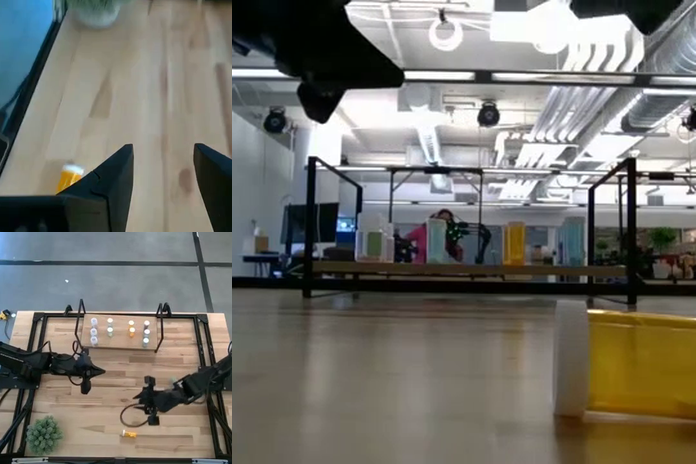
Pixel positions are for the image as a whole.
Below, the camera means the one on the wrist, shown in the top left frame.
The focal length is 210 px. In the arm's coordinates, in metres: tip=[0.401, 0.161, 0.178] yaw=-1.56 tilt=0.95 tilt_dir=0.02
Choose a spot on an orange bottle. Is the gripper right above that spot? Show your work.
Orange bottle: at (71, 176)
Where the gripper would land: (157, 212)
Gap right in the picture ~ -0.110 m
Gap up in the picture ~ 0.038 m
Picture right, in the arm's axes = (cos(yaw), sin(yaw)) = (cos(-1.56), sin(-1.56)) = (0.011, -1.000)
Picture up, in the arm's axes = (-sin(yaw), cos(yaw)) = (1.000, 0.011)
Move = gap right * picture right + gap up * picture up = -0.110 * (0.011, -1.000) + 0.038 * (1.000, 0.011) = (0.037, 0.110) m
Target = tip + move = (0.401, 0.161) + (0.037, 0.110) = (0.438, 0.271) m
Length of the move = sqrt(0.037**2 + 0.110**2) = 0.116 m
Lined up (within 0.02 m)? 0.116 >= 0.02, so no
